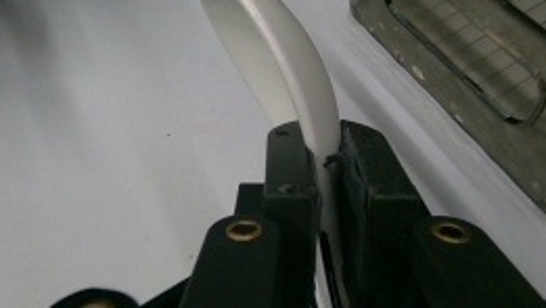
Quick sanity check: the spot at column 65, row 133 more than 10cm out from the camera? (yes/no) Yes.
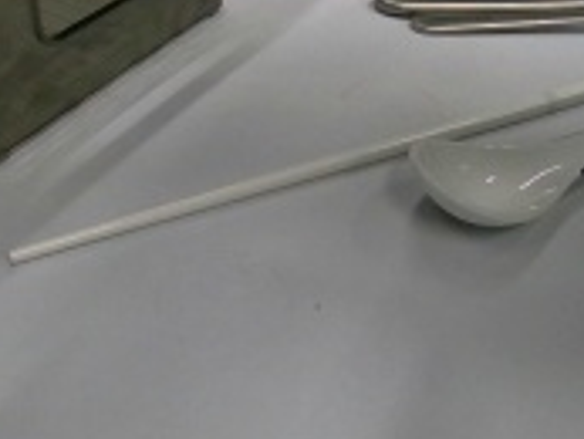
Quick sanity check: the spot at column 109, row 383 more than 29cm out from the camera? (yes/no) No.
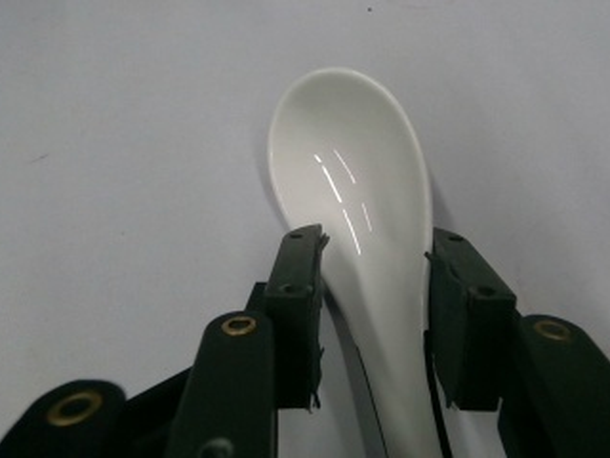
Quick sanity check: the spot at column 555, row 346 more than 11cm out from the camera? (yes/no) No.
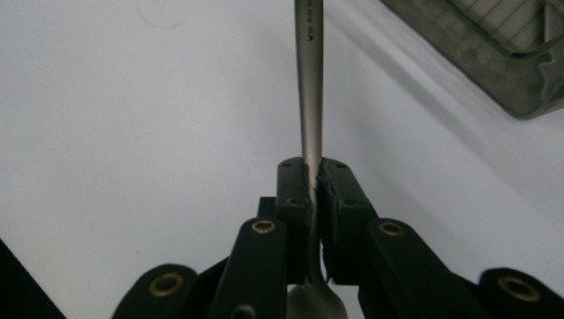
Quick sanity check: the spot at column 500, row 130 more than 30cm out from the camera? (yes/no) No.
